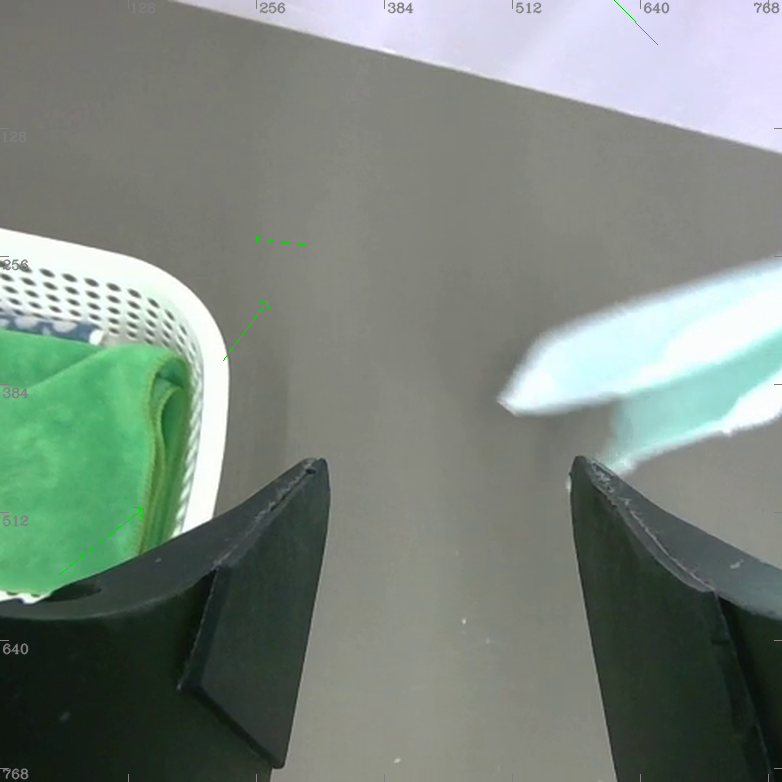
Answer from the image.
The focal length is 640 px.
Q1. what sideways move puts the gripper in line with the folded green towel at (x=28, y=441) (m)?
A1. left by 0.227

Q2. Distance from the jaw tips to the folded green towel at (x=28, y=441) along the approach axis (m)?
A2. 0.119

